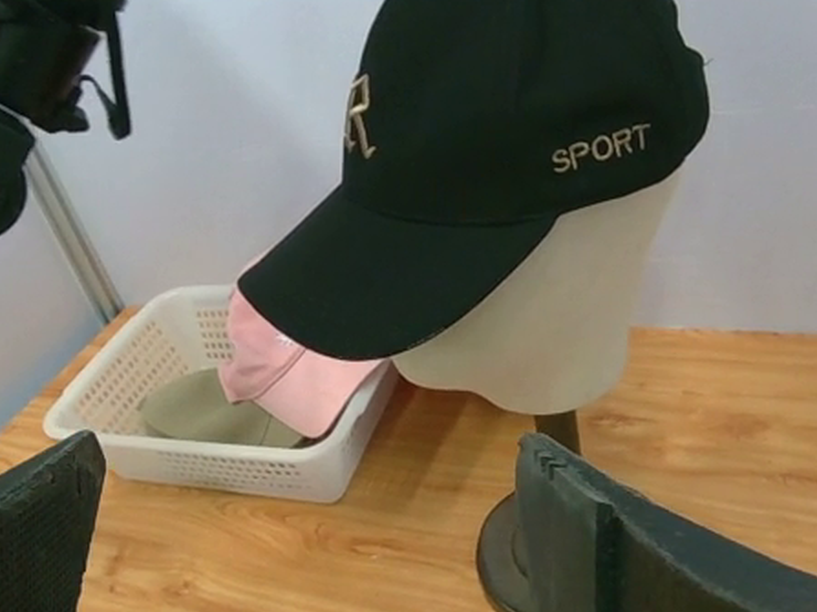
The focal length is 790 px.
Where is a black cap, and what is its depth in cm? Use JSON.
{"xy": [529, 97], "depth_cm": 33.6}
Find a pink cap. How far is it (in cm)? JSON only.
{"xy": [293, 380], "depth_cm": 75.3}
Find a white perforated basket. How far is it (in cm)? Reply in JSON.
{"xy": [169, 344], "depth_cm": 96.3}
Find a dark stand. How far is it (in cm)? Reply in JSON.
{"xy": [501, 548], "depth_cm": 63.6}
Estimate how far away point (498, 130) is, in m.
0.34
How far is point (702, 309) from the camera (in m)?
0.80
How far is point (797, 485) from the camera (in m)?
0.63
